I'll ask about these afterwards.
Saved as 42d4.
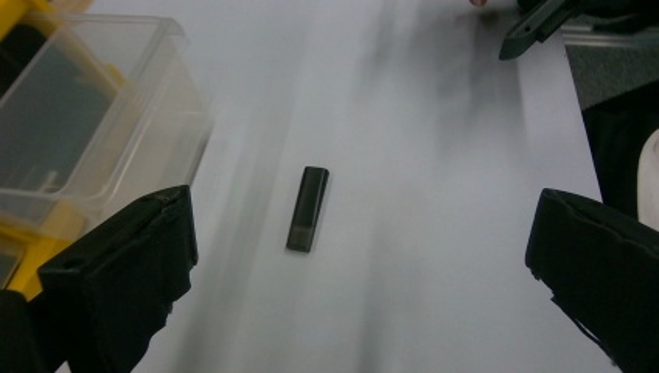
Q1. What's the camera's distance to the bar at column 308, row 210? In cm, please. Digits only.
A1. 23.0

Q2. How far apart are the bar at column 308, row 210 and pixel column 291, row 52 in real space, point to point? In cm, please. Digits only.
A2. 17.0

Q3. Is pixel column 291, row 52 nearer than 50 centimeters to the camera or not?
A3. Yes.

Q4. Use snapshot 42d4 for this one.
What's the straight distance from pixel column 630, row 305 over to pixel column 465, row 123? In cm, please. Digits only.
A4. 21.5

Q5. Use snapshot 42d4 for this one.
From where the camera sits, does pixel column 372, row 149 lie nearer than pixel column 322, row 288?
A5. No.

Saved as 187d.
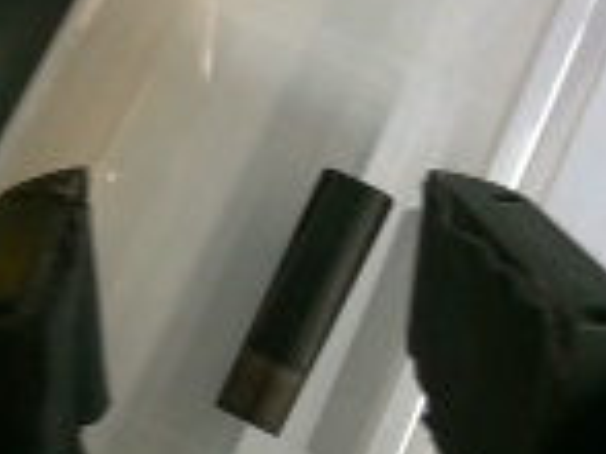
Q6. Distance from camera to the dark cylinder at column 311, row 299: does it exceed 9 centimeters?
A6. Yes.

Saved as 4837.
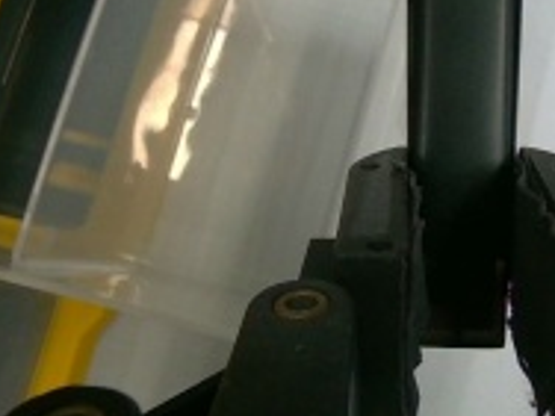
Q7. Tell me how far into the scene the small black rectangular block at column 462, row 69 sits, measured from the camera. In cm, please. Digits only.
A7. 8.6

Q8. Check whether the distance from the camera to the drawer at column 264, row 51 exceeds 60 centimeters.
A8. No.

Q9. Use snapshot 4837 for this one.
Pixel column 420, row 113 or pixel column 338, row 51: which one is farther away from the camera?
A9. pixel column 338, row 51

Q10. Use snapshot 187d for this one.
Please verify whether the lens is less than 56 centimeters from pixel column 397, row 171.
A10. Yes.

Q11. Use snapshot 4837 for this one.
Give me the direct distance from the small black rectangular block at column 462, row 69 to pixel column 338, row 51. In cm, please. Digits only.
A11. 17.0

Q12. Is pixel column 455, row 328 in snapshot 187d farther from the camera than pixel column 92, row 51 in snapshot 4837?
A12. No.

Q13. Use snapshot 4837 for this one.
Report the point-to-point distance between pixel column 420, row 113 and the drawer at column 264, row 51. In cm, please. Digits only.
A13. 17.7

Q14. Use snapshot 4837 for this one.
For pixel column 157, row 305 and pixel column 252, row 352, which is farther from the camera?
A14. pixel column 157, row 305

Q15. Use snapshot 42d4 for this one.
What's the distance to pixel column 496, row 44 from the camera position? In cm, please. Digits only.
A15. 29.6

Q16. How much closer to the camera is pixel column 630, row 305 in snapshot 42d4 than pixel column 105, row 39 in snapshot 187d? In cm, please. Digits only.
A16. 9.1

